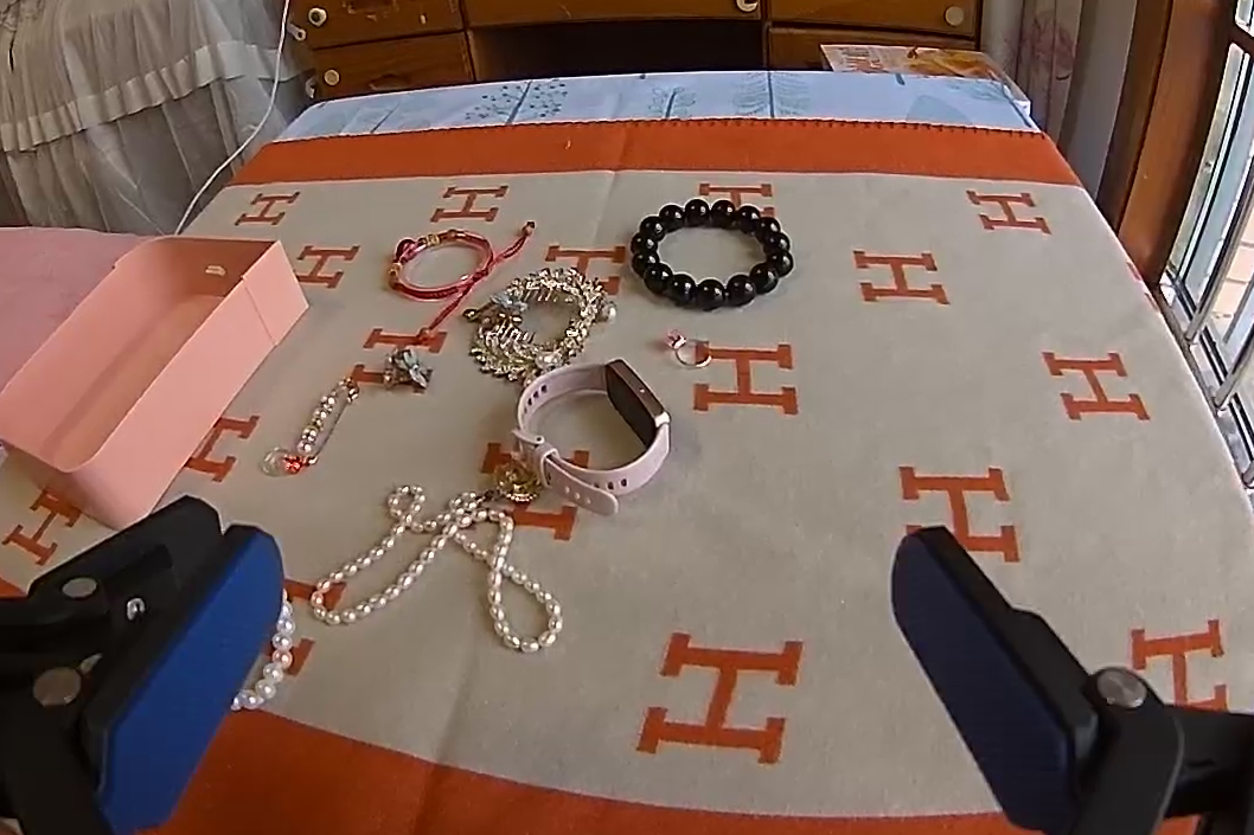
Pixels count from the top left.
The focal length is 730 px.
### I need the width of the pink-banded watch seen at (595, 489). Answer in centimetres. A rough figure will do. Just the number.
6

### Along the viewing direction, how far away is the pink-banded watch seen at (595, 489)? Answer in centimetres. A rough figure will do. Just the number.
27

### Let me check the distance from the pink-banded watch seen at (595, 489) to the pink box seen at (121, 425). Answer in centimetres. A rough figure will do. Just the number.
22

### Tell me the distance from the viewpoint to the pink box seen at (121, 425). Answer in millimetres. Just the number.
282

